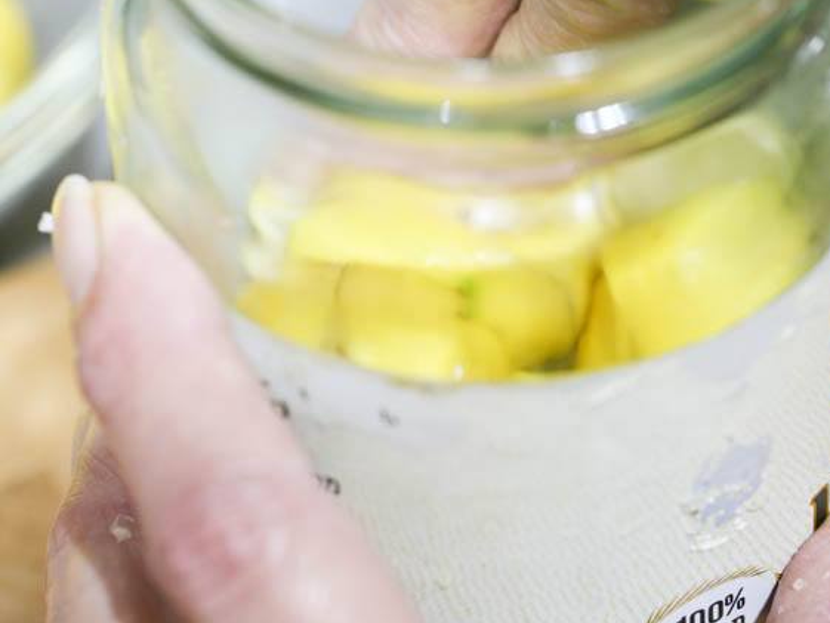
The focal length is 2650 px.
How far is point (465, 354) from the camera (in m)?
0.314
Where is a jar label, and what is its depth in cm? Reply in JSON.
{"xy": [613, 506], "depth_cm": 32.0}
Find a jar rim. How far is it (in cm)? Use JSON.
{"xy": [474, 85], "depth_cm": 29.6}
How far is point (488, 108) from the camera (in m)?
0.299
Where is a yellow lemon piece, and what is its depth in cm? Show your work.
Location: (437, 227)
Edge pixels: (295, 221), (599, 230)
Size in the image = sqrt((599 - 295)^2 + (230 - 221)^2) = 304 px
Actual size ≈ 3.6 cm
Distance from the camera = focal length * actual size / size in the image = 2650 * 3.6 / 304 = 31.4 cm
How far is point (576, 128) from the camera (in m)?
0.303
